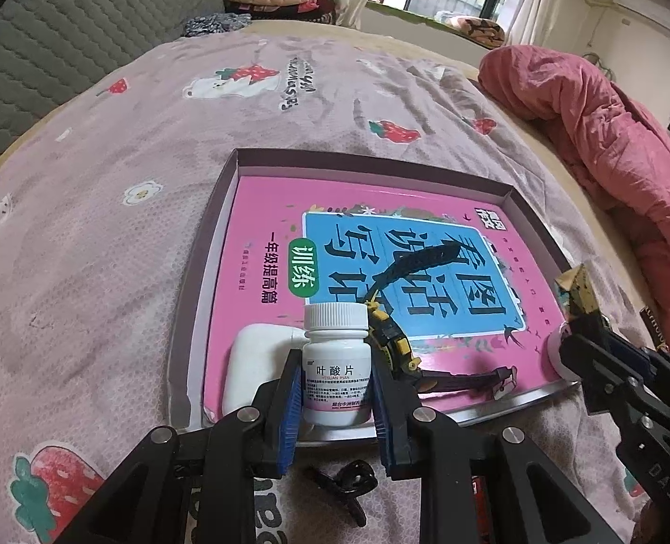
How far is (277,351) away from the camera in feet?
0.430

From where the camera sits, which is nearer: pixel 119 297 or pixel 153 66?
pixel 119 297

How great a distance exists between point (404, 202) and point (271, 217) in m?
0.123

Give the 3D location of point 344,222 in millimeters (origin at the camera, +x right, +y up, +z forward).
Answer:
(8, 39, 228)

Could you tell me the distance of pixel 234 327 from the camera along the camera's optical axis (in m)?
0.157

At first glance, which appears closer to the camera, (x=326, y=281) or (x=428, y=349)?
(x=428, y=349)

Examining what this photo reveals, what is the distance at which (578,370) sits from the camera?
0.103 metres

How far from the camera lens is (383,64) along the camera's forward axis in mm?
541

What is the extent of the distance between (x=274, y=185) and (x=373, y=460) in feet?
0.720

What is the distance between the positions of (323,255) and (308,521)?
16.5 centimetres

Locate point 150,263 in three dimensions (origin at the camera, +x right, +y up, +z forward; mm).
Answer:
(-124, 7, 169)

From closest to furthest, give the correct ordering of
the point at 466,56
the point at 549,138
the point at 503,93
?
the point at 549,138 < the point at 503,93 < the point at 466,56

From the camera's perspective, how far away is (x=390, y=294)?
0.188 m

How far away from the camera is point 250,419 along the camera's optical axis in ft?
0.242

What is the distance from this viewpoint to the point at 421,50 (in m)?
1.050

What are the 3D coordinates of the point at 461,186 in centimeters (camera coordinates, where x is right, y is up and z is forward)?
(13.3, 9.2, 27.9)

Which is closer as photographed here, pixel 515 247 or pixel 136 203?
pixel 136 203

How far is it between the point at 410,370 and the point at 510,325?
0.400ft

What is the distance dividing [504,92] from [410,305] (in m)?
0.907

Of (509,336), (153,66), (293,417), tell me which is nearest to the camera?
(293,417)

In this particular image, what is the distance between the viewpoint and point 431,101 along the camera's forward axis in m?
0.475

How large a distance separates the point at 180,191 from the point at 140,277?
0.090 meters

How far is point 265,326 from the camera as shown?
140 mm
